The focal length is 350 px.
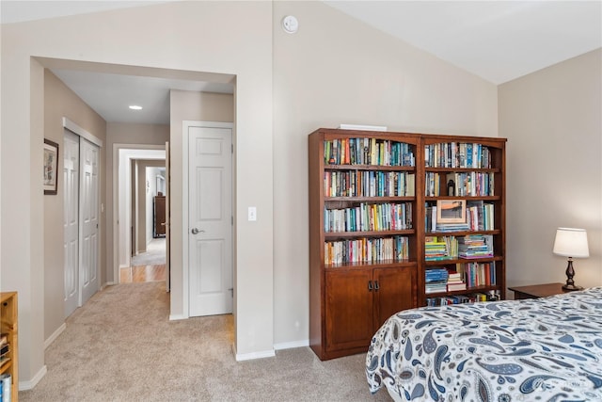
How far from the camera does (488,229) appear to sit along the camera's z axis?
128 inches

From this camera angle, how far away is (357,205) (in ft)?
9.95

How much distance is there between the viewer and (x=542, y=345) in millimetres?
1431

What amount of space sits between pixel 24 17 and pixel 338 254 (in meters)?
2.72

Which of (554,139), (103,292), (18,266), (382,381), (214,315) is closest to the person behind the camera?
(382,381)

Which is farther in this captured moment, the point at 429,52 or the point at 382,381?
the point at 429,52

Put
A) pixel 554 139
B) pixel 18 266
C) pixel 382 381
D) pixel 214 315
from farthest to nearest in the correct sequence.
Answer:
pixel 214 315, pixel 554 139, pixel 18 266, pixel 382 381

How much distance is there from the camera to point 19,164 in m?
2.28

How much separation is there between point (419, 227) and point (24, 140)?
296 centimetres

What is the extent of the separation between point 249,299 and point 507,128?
2971 millimetres

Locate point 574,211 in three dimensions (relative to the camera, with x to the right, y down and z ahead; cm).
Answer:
(223, 8, 283)

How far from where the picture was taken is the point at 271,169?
9.05 feet

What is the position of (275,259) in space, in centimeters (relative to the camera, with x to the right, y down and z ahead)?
(-21, 48, 287)

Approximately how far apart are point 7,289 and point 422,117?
3537 millimetres

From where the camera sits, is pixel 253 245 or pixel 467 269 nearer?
pixel 253 245

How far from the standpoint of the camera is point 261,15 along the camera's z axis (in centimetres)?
273

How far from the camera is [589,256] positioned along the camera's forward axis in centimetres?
268

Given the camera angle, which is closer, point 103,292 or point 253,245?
point 253,245

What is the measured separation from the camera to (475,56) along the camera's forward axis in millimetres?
3184

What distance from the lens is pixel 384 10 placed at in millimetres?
2875

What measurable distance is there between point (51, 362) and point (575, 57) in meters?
4.76

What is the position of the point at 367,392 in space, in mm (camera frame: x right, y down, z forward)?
(424, 1221, 2215)

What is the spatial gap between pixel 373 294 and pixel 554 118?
85.5 inches
